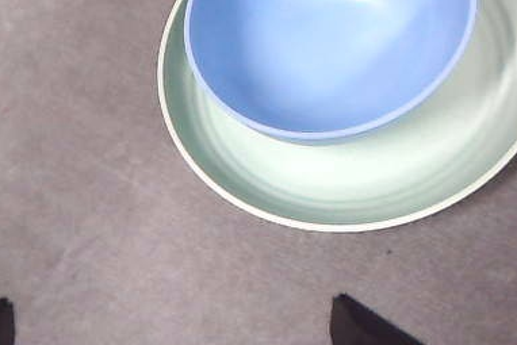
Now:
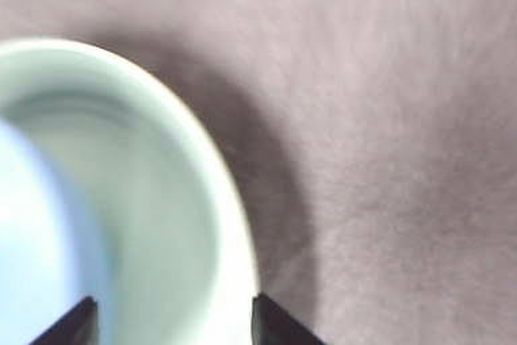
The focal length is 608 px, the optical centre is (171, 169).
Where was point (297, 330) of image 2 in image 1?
on the gripper
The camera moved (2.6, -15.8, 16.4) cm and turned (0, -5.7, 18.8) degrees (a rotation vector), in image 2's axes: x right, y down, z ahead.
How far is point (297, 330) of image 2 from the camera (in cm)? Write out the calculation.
Same point in image 1: it moves with the camera, so can't triangulate
Estimated depth ≈ 10.4 cm
